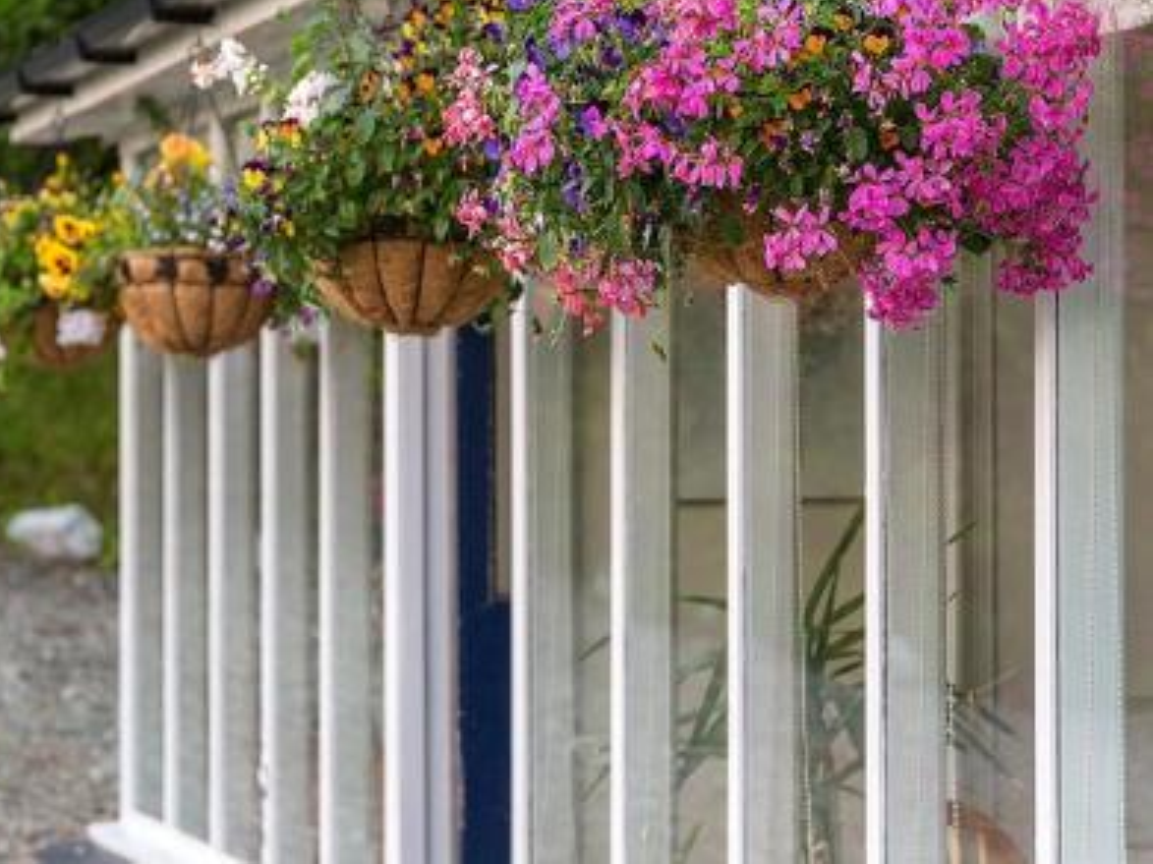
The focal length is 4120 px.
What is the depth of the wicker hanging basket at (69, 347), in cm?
1100.4
